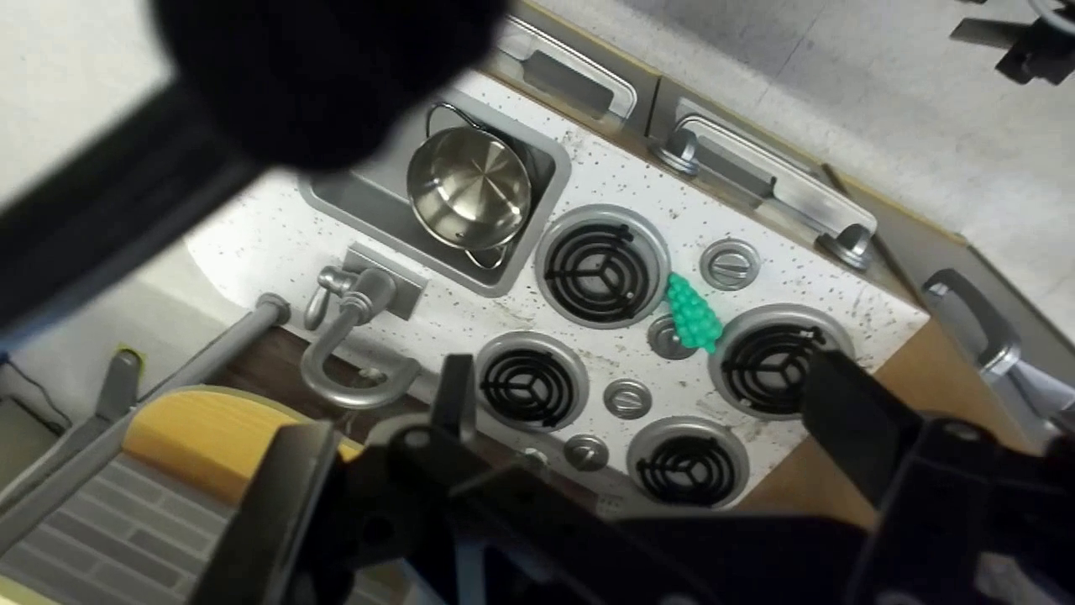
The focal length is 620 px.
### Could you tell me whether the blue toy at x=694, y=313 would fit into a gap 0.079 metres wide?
yes

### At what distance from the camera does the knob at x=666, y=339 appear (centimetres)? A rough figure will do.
Close to 63 centimetres.

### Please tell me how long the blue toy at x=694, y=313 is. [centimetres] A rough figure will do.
I'd put the blue toy at x=694, y=313 at 8 centimetres.

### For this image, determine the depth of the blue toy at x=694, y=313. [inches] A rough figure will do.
Roughly 23 inches from the viewpoint.

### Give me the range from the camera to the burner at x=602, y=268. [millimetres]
That's 611 millimetres.

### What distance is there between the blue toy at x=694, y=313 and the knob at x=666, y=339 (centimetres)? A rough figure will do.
Roughly 6 centimetres.

